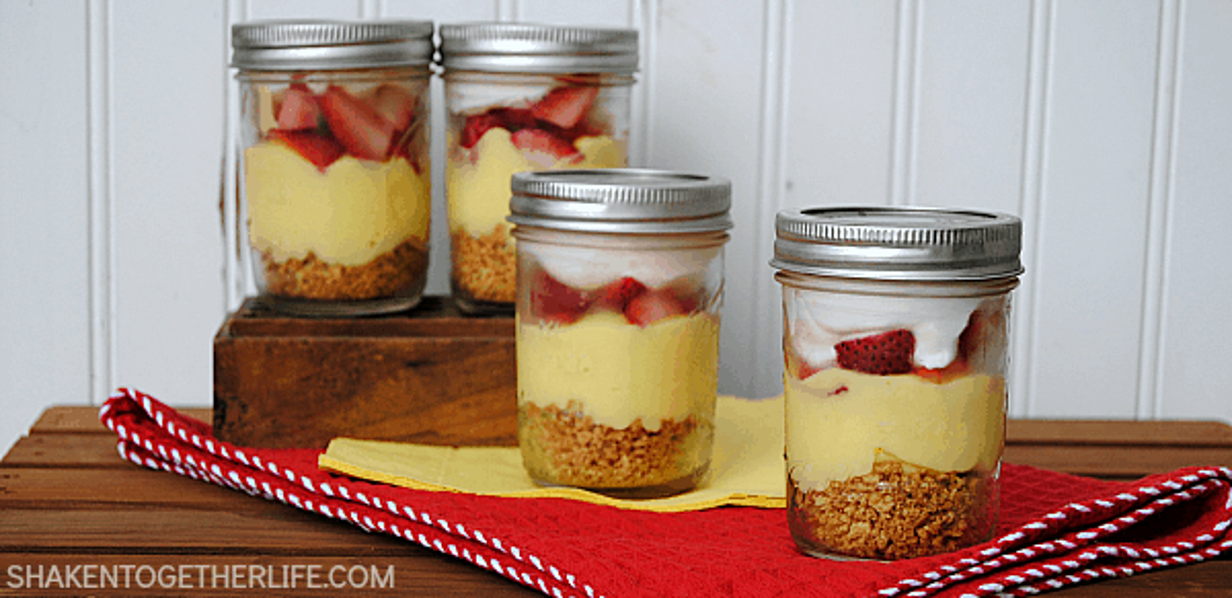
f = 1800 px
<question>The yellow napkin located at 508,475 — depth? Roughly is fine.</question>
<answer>Around 60 centimeters.</answer>
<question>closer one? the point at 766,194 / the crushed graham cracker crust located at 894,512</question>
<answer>The crushed graham cracker crust located at 894,512.</answer>
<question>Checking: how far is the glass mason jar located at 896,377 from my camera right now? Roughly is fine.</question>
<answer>Around 50 centimeters.</answer>
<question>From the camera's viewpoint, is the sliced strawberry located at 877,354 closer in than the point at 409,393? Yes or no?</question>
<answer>Yes.</answer>
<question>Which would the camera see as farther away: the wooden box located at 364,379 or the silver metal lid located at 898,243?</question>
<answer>The wooden box.</answer>
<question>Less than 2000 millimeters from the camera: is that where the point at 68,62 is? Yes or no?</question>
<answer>Yes.</answer>
